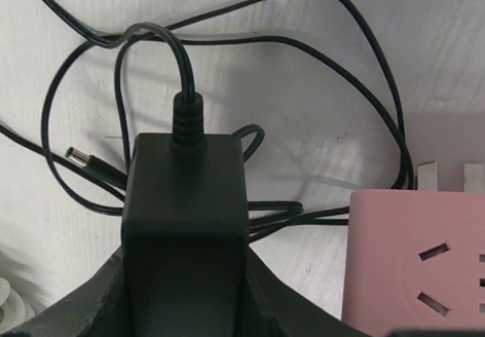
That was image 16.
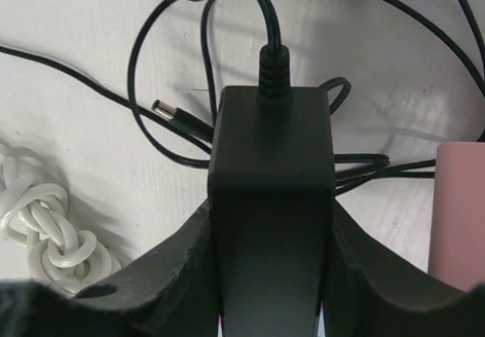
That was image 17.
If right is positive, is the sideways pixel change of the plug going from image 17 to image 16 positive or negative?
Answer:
negative
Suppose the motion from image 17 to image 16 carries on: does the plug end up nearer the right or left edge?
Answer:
left
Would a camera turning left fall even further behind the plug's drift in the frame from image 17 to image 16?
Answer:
no
